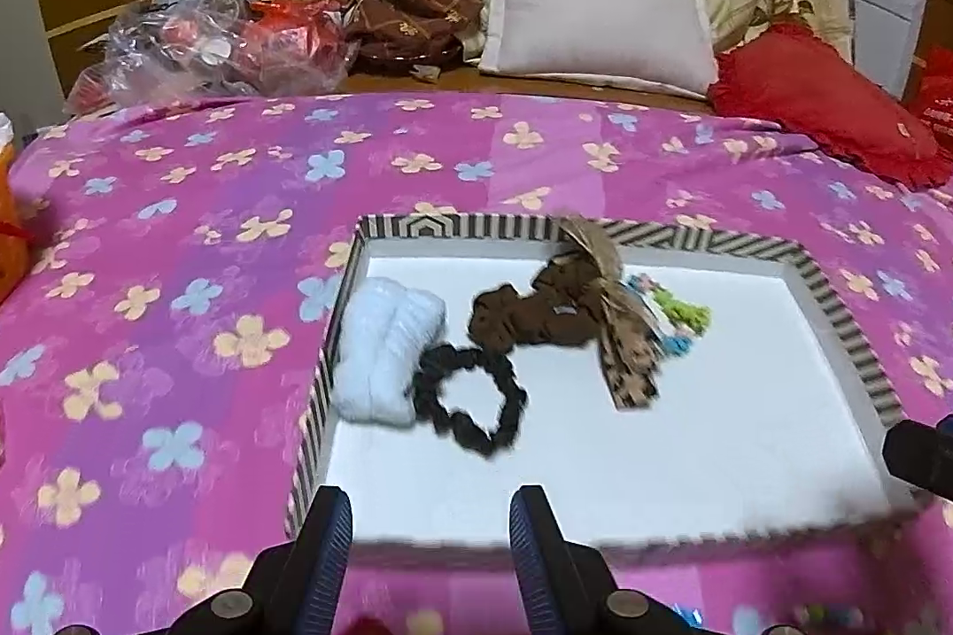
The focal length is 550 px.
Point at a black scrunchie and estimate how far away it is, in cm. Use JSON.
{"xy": [439, 360], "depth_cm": 28.0}
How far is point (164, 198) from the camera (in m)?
0.459
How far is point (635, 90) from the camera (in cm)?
74.2
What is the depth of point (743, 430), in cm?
27.0
